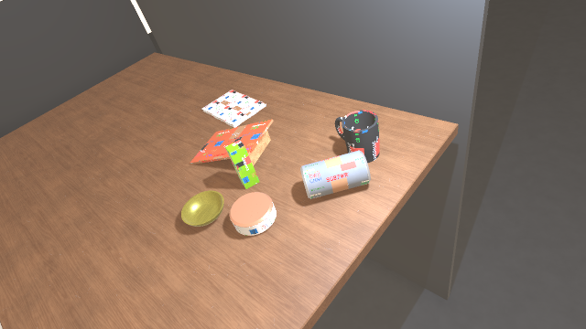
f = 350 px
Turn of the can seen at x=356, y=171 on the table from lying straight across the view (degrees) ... 8
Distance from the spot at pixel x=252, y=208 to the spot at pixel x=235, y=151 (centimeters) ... 12
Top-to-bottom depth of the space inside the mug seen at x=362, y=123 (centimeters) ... 8
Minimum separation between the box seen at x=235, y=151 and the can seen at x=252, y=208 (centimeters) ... 5
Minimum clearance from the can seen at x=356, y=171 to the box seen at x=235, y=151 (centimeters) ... 10
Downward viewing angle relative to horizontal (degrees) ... 40
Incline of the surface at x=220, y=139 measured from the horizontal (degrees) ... 15
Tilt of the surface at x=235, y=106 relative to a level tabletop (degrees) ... 0
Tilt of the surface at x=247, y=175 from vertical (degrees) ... 0
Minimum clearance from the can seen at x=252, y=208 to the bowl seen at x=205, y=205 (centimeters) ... 2
